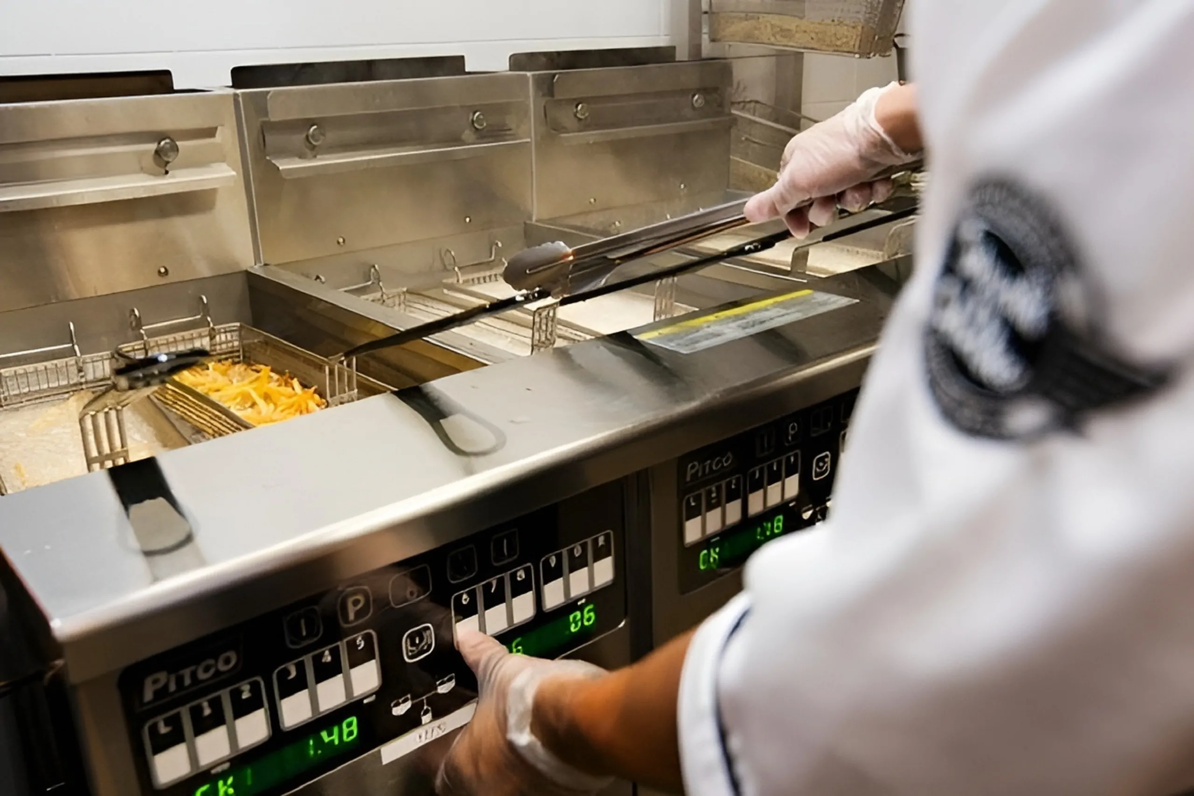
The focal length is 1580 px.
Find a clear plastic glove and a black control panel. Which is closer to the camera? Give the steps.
Clear plastic glove: pixel (831, 169), depth ≈ 138.7 cm
Black control panel: pixel (758, 488), depth ≈ 125.5 cm
Depths: 125.5 < 138.7
Closer: black control panel
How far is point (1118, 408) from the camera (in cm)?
80.3
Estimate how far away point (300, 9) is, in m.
1.763
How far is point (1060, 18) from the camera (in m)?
0.805
